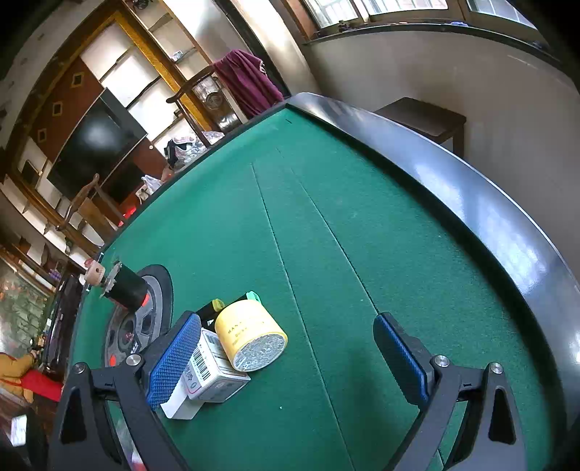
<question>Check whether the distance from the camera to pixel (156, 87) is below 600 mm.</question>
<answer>nope</answer>
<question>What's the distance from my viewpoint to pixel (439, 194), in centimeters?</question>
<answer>around 14.4 cm</answer>
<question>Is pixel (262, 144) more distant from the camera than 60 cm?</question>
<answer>nope</answer>
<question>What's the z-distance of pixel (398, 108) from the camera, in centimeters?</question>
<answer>around 77.7 cm</answer>
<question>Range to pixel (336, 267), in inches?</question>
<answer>around 6.5 in</answer>
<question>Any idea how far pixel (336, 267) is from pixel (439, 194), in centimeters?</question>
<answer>around 10.5 cm</answer>
